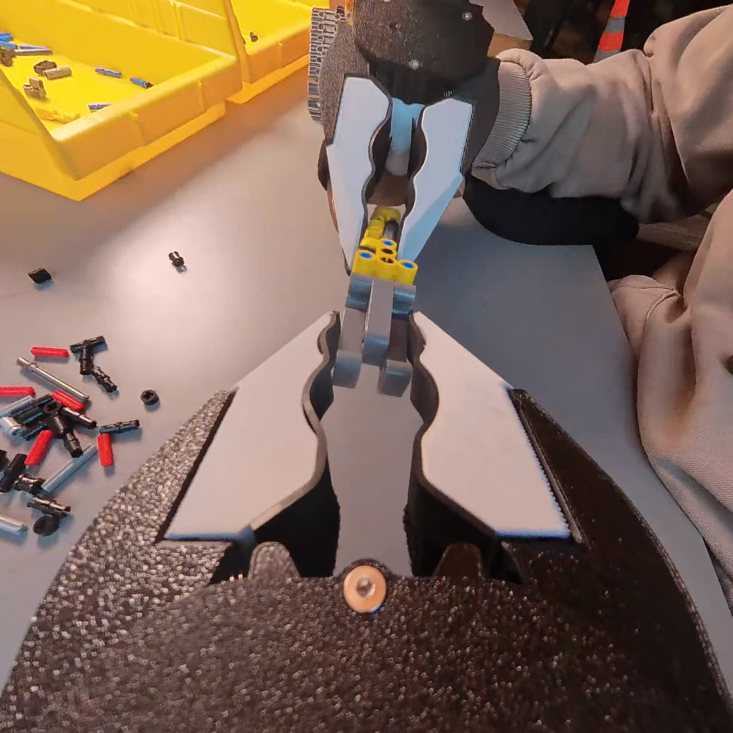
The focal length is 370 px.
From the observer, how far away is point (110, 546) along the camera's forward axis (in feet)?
0.21

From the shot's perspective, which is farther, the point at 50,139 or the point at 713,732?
the point at 50,139

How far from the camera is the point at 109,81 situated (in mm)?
373

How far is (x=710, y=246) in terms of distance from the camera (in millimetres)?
233

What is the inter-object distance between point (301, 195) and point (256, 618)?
1.081 ft

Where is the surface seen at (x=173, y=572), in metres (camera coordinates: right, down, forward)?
(-0.030, 0.032, 0.059)

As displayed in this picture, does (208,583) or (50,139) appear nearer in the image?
(208,583)

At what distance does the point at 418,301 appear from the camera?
268 millimetres

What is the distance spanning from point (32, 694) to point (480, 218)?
36.8cm

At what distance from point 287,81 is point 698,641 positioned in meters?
0.58

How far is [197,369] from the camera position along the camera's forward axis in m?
0.21

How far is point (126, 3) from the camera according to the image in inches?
13.02

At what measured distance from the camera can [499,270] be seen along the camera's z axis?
301 millimetres

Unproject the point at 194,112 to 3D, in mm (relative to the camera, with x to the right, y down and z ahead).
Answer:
(-146, -218, 312)

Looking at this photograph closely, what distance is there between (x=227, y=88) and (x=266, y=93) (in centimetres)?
10.2

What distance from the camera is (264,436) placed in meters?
0.08

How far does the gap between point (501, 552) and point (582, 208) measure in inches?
14.79

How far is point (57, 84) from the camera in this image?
35.3cm

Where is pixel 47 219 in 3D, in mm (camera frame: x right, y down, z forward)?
(-221, -103, 259)

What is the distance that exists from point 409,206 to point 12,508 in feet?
0.73
